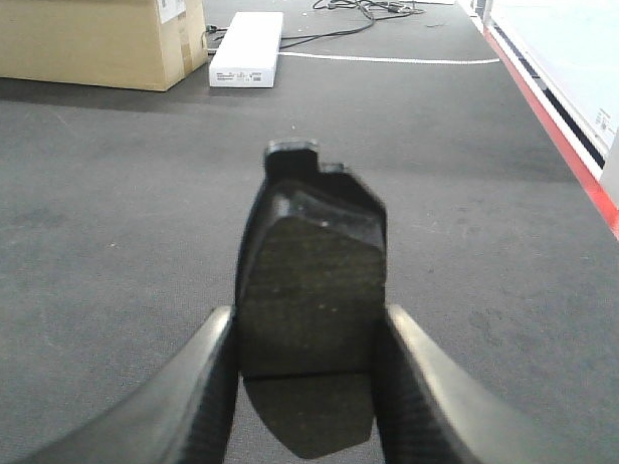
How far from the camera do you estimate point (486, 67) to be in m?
1.218

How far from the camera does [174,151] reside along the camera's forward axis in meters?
0.815

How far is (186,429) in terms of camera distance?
0.232 ft

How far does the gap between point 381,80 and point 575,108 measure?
1.341 ft

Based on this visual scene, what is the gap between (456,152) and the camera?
826mm

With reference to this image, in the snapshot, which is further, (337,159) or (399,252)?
(337,159)

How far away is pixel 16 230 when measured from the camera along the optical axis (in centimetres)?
62.1

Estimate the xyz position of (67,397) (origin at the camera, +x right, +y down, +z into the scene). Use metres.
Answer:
(-0.202, 0.138, 0.423)

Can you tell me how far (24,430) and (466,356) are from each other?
1.233ft

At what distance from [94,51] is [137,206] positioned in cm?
53.2

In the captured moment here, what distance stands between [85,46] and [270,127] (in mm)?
448

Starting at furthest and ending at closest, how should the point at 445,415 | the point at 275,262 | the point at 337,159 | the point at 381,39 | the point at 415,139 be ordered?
the point at 381,39, the point at 415,139, the point at 337,159, the point at 275,262, the point at 445,415

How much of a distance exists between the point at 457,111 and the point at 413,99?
0.102 m

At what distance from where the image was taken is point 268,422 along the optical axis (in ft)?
0.444

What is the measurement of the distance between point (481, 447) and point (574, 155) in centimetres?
86.9

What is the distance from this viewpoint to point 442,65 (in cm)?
123.9

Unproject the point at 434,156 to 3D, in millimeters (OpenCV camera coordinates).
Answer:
(204, -124, 815)

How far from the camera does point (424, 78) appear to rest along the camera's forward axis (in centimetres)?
114.6

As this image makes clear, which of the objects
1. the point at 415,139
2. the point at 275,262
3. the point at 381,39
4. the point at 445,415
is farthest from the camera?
the point at 381,39

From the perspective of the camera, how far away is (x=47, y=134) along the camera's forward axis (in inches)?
34.05

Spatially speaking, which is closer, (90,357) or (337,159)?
(90,357)

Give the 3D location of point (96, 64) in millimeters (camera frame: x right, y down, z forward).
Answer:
(-445, -351, 1040)

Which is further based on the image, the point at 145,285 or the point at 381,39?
the point at 381,39
